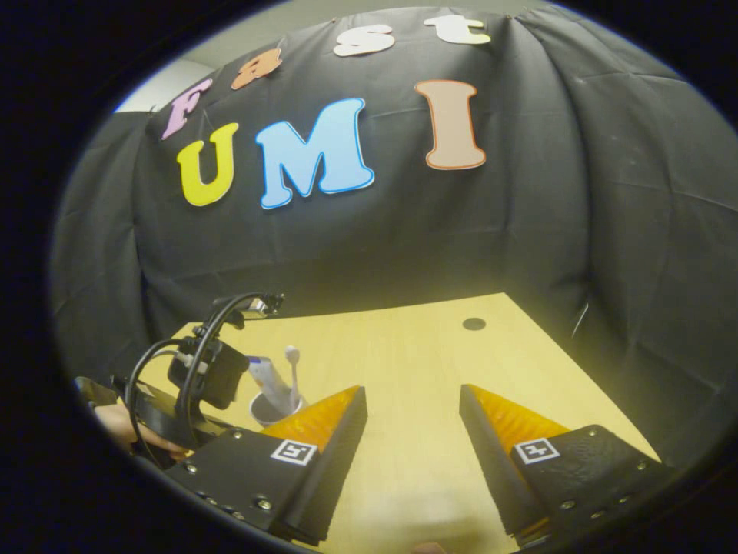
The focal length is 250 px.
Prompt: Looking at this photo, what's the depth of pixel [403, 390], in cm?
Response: 34.4 centimeters

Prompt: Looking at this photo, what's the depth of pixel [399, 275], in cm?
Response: 64.0 centimeters

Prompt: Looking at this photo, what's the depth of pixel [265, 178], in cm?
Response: 61.8 centimeters

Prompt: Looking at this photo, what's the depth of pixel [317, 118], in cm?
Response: 52.7 centimeters

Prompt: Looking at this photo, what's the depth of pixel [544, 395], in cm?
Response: 24.8 centimeters

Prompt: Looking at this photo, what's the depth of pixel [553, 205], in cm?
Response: 45.1 centimeters

